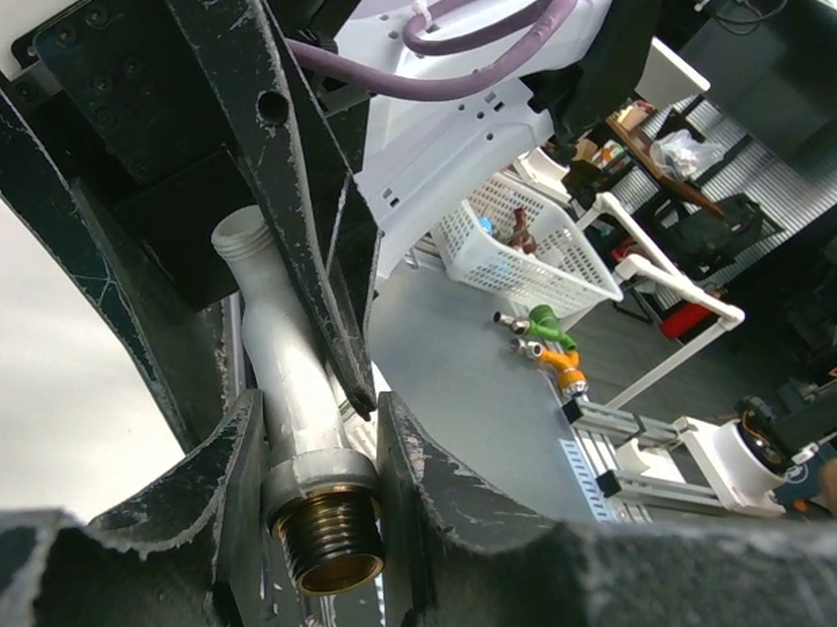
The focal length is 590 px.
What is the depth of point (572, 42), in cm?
37.0
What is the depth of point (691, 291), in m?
1.230
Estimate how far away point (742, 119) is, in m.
3.579
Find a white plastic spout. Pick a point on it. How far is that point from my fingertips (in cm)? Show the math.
Where the fingertips would meet: pixel (325, 400), depth ≈ 14.9 cm
White plastic spout: pixel (301, 412), depth ≈ 13.3 cm
Ahead = object depth − fingertip depth = 13.3 − 14.9 = -1.6 cm
Right of the fingertips ≈ -0.5 cm
Down from the fingertips ≈ 0.1 cm
Total distance = √(ahead² + right² + down²) = √((-1.6)² + (-0.5)² + 0.1²) = 1.7 cm
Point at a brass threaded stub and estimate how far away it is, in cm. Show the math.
Location: (329, 534)
Edge pixels: (320, 494), (347, 589)
Size in the image = √((347 − 320)² + (589 − 494)²) = 99 px
Physical size ≈ 2.0 cm
Depth = focal length × physical size / size in the image = 590 × 2.0 / 99 = 11.9 cm
